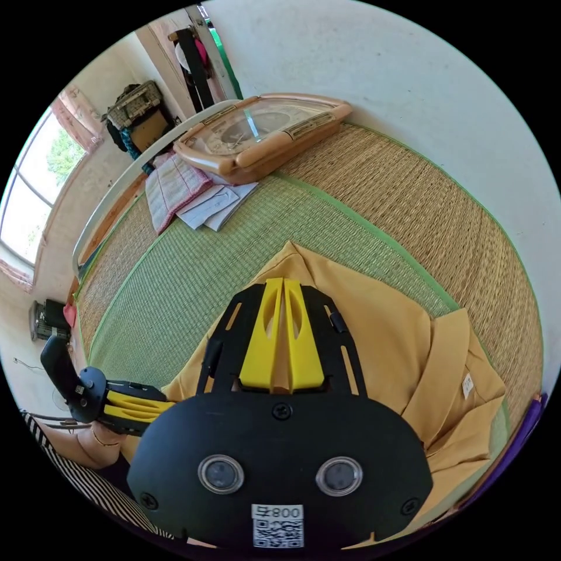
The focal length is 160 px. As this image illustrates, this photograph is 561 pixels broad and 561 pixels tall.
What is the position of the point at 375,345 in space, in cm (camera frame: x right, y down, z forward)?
(9.9, 6.4, 15.3)

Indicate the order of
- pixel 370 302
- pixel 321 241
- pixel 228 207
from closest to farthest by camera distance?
1. pixel 370 302
2. pixel 321 241
3. pixel 228 207

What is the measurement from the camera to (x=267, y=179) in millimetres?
258

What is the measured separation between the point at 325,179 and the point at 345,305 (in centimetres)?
20.8

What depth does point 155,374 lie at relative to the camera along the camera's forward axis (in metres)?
0.202

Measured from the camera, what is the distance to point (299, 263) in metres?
0.189

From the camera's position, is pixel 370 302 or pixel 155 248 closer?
pixel 370 302

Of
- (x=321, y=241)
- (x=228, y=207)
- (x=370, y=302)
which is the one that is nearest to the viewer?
(x=370, y=302)

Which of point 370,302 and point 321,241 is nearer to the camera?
point 370,302

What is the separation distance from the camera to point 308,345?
7.3cm

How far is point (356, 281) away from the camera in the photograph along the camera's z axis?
0.567 feet

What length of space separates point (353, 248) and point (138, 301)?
0.388 metres

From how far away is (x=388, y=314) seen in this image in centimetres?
15.5

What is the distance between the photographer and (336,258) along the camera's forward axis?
196 mm

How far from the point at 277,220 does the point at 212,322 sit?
0.557 ft

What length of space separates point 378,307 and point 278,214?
18.4 centimetres

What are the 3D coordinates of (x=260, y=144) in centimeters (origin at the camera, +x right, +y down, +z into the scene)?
(-3.6, -22.3, 20.4)

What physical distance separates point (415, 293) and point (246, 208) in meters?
0.274

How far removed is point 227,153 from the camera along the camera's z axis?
224 mm

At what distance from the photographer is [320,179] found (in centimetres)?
23.8

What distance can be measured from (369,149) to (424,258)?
251 millimetres

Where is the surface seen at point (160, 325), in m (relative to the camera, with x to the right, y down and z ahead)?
(-0.202, 0.067, 0.224)
